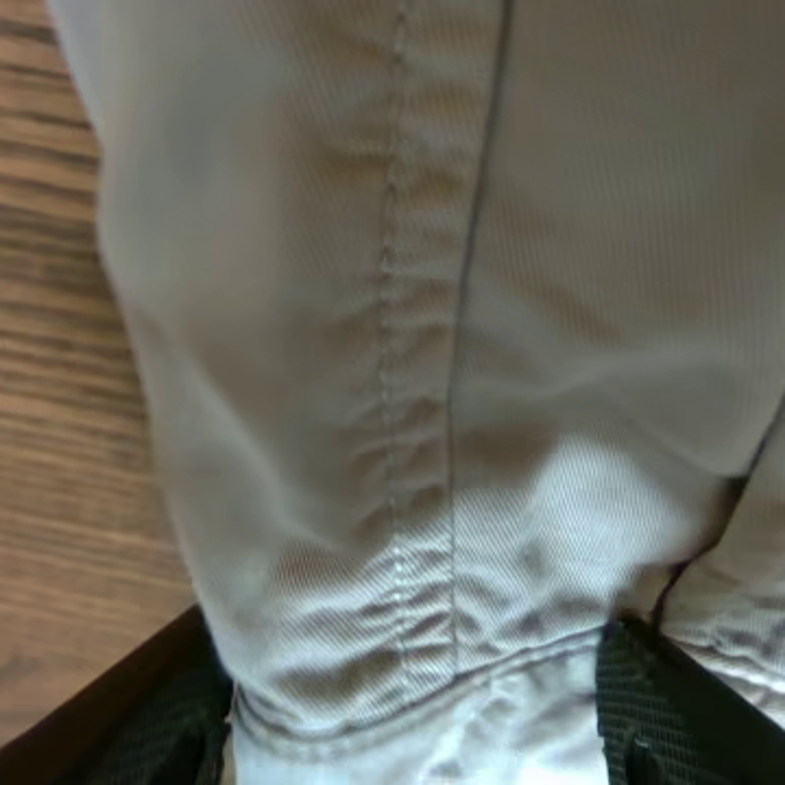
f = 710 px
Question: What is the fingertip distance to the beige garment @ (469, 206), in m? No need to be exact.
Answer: 0.06 metres away.

